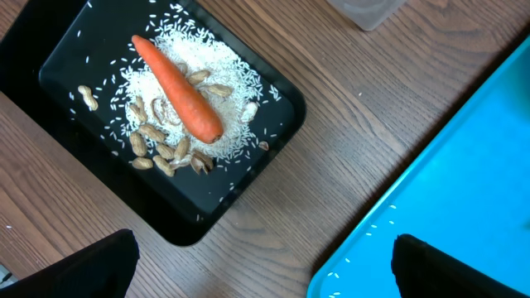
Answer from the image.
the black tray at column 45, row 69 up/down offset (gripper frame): up by 2.4cm
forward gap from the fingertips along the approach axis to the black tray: 22.6cm
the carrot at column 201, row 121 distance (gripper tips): 16.4cm
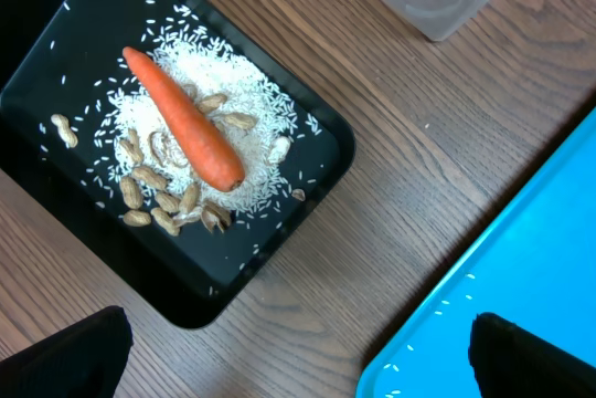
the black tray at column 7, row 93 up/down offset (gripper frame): up by 2.3cm
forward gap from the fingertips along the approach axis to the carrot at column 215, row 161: 15.3cm
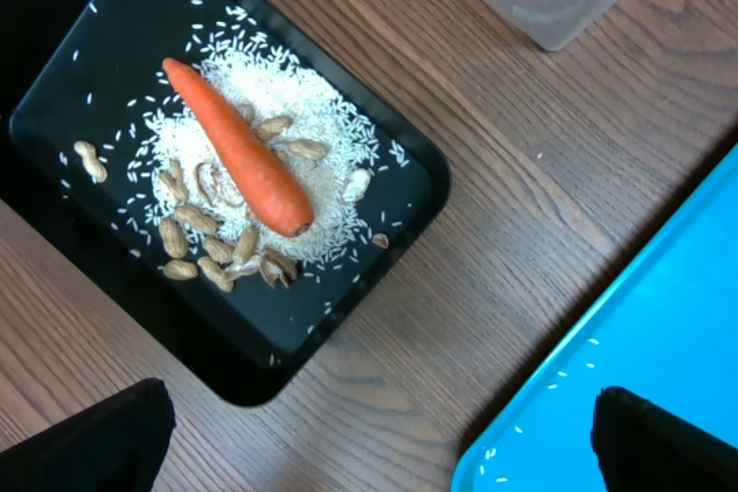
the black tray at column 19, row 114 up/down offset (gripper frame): up by 2.4cm
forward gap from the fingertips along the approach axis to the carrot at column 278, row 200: 15.3cm
